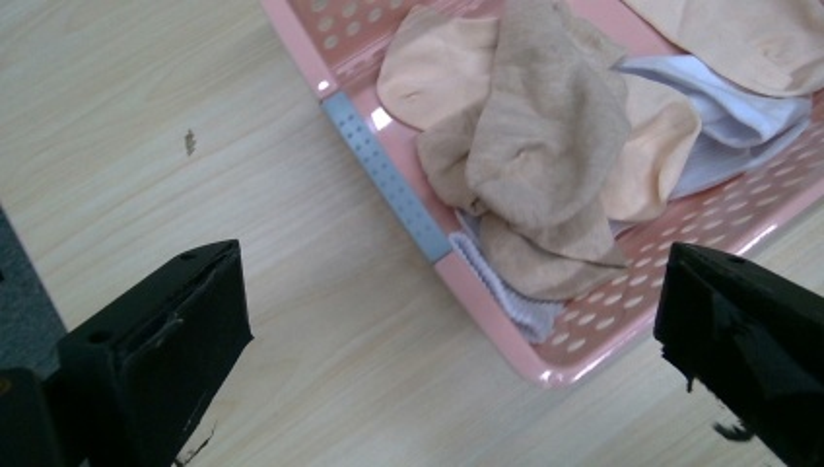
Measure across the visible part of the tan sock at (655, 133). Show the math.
Real span ~ 7.4 cm
Edge pixels: (638, 220), (665, 87)
Apparent span = sqrt((665 - 638)**2 + (220 - 87)**2) = 136 px
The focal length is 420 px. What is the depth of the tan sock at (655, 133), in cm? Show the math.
Distance = focal length * real span / apparent span = 420 * 7.4 / 136 = 22.9 cm
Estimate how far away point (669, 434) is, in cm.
23.4
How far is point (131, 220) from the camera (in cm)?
24.5
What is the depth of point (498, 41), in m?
0.246
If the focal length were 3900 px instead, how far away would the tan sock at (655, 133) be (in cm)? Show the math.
Distance = focal length * real span / apparent span = 3900 * 7.4 / 136 = 212.2 cm
